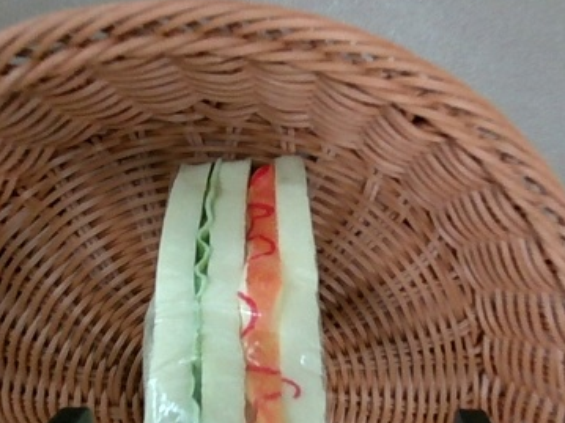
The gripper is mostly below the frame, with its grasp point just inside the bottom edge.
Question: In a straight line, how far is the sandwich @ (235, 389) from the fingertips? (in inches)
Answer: 0.6in.

